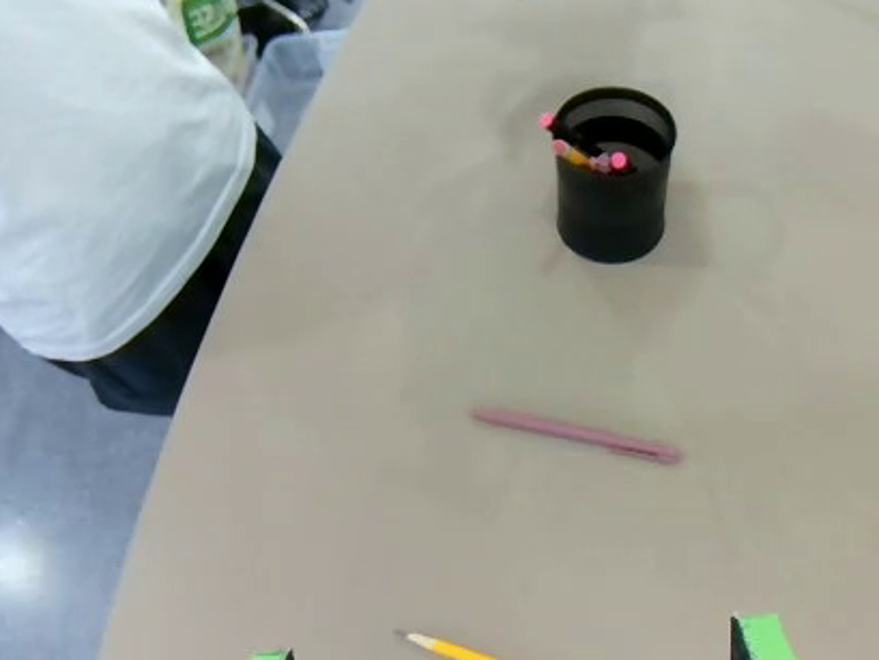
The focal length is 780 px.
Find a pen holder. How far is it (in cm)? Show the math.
Pixel: (611, 218)
Edges: (557, 175), (667, 175)
Size in pixels = 667 - 557 = 110 px
Real size ≈ 7.2 cm
Depth = focal length × real size / size in pixels = 780 × 7.2 / 110 = 51.1 cm
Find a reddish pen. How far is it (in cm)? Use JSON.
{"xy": [495, 415], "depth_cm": 52.3}
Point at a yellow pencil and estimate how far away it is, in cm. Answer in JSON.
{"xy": [433, 646], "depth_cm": 46.8}
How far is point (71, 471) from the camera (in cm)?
160.7
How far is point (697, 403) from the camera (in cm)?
51.5
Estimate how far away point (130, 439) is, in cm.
162.2
